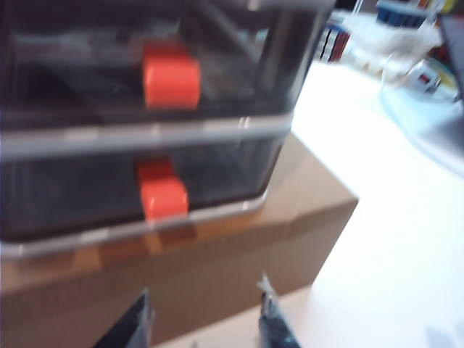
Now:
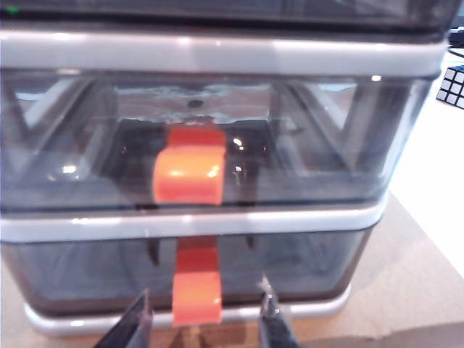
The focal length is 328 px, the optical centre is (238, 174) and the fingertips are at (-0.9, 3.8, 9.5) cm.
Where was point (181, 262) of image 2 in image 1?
[145, 174]
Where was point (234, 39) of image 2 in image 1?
out of view
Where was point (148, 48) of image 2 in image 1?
out of view
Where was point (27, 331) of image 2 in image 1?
out of view
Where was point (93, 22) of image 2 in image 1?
out of view
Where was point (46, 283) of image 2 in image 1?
[12, 209]
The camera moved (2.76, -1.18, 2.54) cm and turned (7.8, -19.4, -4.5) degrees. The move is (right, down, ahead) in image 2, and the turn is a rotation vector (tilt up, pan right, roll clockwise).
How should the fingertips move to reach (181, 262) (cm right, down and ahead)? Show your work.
Same point in image 1: (145, 174)
Lens distortion: small
Corrected for the turn = (145, 174) rotated by (-7.8, 19.4, 4.5) degrees = (257, 216)
Shift in x = 257 - 181 = 76 px
Pixels from centre = 257 - 238 = 19 px
Depth = (focal length * move right - pixels from centre * move ahead) / shift = (328 * 2.76 - 19 * 2.54) / 76 = (905.28 - 48.26) / 76 = 857.02 / 76 = 11.3 cm
Right of the camera = (x - centre x) * depth / focal length = (181 - 238) * 11.3 / 328 = -2.0 cm
Down from the camera = (y - centre y) * depth / focal length = (262 - 174) * 11.3 / 328 = 3.0 cm
Offset = (right, down, depth) - fingertips = (-2.0, 3.0, 11.3) - (-0.9, 3.8, 9.5) = (-1.1, -0.8, 1.8) cm
Is that point where the fingertips would close? no
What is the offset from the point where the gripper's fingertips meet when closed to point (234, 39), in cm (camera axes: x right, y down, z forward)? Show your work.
Same point in image 1: out of view, so can't triangulate
Depth by eye ~ 8.1 cm
Right of the camera = (x - centre x) * depth / focal length = (234 - 238) * 8.1 / 328 = -0.1 cm
Down from the camera = (y - centre y) * depth / focal length = (39 - 174) * 8.1 / 328 = -3.3 cm
Offset = (right, down, depth) - fingertips = (-0.1, -3.3, 8.1) - (-0.9, 3.8, 9.5) = (0.8, -7.1, -1.4) cm
Is that point where the fingertips would close? no
